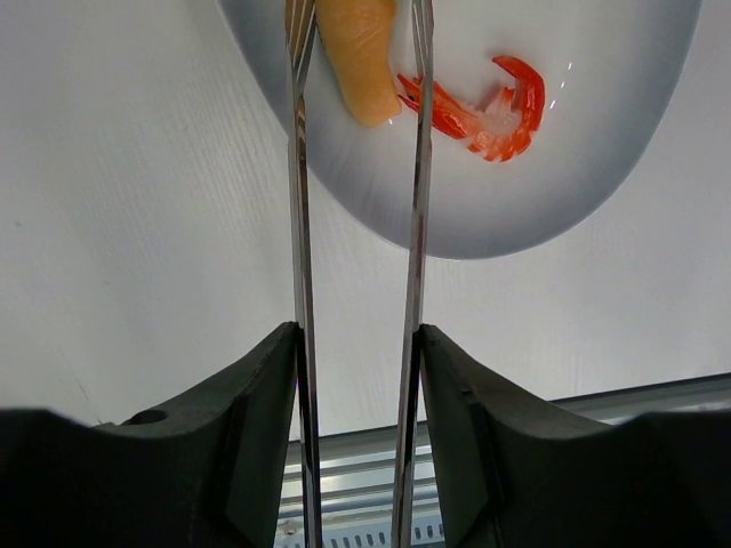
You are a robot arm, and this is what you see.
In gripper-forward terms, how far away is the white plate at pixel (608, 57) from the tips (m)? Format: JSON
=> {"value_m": 0.13}
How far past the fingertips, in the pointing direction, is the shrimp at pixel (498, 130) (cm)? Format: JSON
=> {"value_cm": 12}
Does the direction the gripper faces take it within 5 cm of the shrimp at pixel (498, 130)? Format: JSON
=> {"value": false}
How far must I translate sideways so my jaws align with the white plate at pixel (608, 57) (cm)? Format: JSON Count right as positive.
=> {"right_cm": 11}
